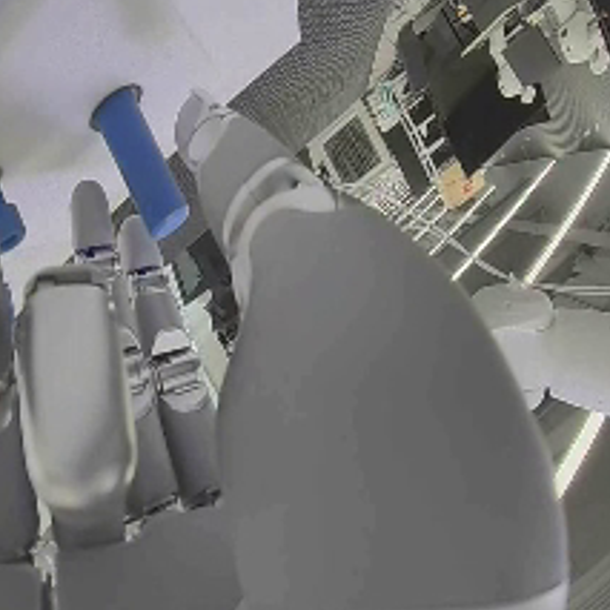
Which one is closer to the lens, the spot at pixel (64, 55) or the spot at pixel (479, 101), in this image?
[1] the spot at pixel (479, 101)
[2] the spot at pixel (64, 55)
[2] the spot at pixel (64, 55)
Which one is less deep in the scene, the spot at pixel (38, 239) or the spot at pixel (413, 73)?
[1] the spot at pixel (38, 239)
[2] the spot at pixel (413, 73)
[1] the spot at pixel (38, 239)
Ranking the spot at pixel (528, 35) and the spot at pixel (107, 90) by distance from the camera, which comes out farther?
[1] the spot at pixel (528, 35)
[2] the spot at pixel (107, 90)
[1] the spot at pixel (528, 35)
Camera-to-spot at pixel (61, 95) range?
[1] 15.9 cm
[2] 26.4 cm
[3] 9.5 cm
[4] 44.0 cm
[3] 9.5 cm
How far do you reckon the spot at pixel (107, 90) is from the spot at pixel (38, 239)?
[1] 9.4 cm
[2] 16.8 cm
[1] 9.4 cm
